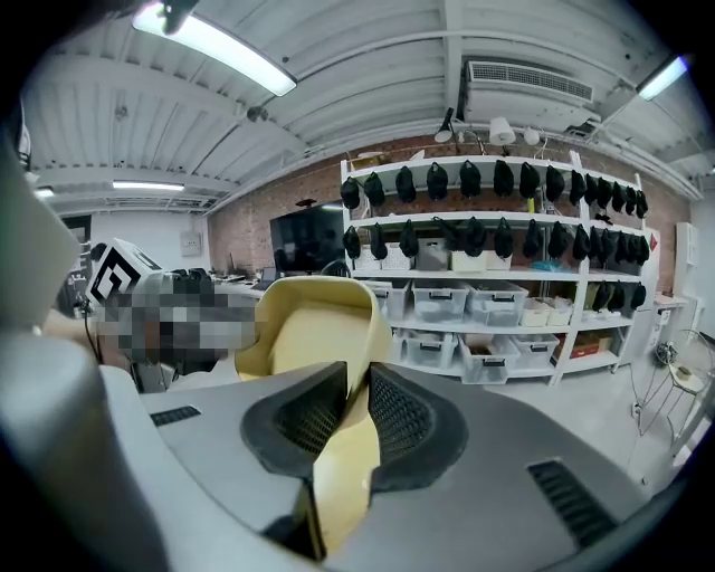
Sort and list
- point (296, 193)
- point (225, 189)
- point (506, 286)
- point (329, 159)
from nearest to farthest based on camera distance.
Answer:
point (506, 286)
point (329, 159)
point (296, 193)
point (225, 189)

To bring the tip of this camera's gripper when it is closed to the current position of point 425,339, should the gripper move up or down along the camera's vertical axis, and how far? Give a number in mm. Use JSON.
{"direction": "down", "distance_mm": 470}

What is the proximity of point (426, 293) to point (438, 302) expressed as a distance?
13.4 centimetres

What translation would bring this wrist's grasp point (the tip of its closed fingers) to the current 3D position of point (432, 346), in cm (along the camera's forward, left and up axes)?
(114.4, -60.7, -47.6)

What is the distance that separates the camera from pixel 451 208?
62.23 inches

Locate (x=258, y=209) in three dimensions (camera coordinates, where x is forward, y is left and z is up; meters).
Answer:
(2.812, 1.891, 1.363)

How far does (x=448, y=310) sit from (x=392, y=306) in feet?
1.458

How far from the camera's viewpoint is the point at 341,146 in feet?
5.982

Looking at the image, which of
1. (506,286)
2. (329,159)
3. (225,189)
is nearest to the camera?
(506,286)

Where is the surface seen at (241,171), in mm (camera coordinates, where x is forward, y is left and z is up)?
(2616, 2301, 2172)

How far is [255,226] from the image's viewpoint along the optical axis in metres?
2.915

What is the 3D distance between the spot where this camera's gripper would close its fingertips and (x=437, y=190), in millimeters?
1294

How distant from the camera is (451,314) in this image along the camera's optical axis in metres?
1.223

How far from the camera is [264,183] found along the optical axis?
2.638m

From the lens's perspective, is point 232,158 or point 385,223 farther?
point 232,158

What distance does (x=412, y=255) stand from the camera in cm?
119.3

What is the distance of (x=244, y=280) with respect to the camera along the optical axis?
9.674ft

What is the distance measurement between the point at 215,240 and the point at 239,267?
1.591 meters

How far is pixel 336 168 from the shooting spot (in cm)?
203.4

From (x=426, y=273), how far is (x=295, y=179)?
7.938 ft

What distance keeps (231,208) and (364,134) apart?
339.9 cm

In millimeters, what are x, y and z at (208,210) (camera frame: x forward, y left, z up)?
(3686, 4269, 2013)

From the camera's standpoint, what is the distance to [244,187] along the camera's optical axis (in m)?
2.787

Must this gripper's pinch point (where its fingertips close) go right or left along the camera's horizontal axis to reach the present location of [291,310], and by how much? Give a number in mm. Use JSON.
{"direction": "left", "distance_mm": 72}

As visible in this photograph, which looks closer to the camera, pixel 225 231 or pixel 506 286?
pixel 506 286

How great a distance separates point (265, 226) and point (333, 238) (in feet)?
6.019
